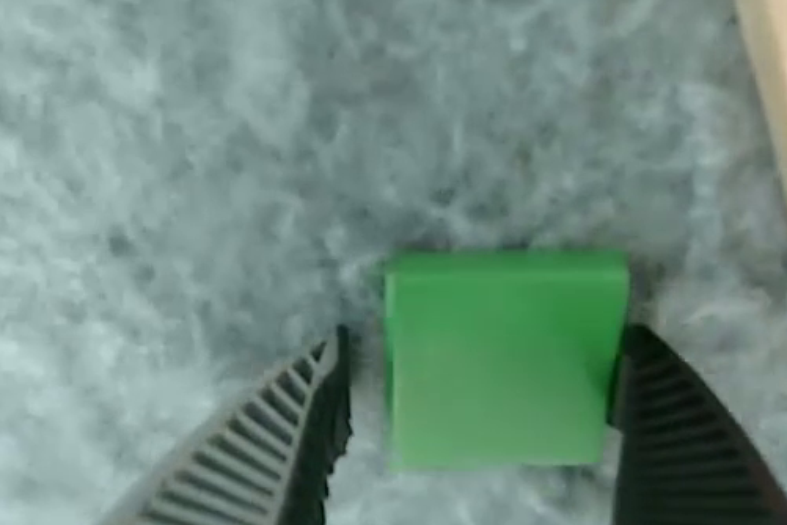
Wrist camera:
the green square z-depth: 4 inches.
